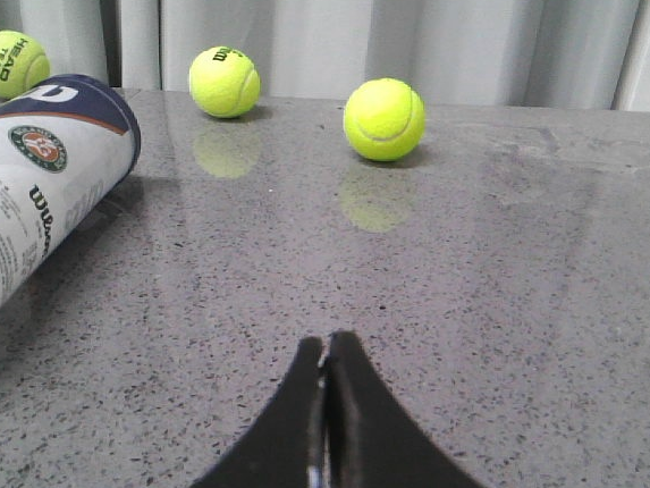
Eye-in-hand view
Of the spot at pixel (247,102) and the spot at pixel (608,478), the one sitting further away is the spot at pixel (247,102).
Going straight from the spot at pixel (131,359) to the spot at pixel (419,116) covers 0.30m.
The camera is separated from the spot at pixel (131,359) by 0.23m.
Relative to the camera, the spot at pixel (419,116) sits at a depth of 0.44m.
